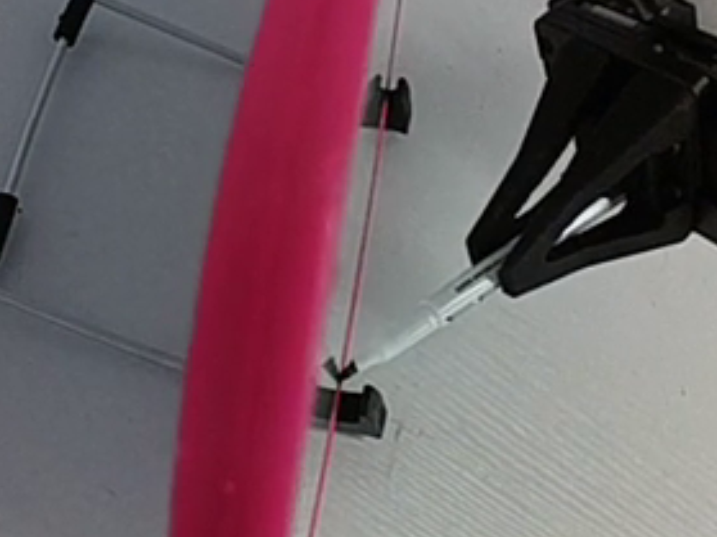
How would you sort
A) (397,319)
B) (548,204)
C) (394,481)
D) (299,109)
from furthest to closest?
(397,319) > (394,481) > (548,204) > (299,109)

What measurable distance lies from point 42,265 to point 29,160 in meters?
0.049

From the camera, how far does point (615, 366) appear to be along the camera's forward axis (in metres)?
0.435

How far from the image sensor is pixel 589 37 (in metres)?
0.282

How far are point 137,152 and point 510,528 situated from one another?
0.768 feet

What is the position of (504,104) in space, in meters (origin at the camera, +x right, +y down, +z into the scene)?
(0.082, -0.090, 0.476)

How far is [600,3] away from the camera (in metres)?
0.292

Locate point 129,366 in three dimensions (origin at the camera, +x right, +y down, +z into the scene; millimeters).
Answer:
(-89, 39, 336)

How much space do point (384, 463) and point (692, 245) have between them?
0.815 feet

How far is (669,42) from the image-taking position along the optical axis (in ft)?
0.893

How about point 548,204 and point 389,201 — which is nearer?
point 548,204

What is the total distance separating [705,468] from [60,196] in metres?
0.348

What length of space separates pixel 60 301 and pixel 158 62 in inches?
5.11

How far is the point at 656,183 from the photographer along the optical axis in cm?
28.5

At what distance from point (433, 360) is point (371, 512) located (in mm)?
76

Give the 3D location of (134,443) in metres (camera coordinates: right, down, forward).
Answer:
(-0.084, 0.068, 0.324)

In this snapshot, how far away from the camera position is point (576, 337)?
432mm

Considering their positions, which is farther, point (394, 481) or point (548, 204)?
point (394, 481)

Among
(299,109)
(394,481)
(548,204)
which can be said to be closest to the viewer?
(299,109)

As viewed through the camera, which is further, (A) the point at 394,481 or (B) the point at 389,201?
(B) the point at 389,201

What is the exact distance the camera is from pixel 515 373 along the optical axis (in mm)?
408

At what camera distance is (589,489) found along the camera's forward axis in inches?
15.72

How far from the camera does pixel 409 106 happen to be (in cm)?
44.1
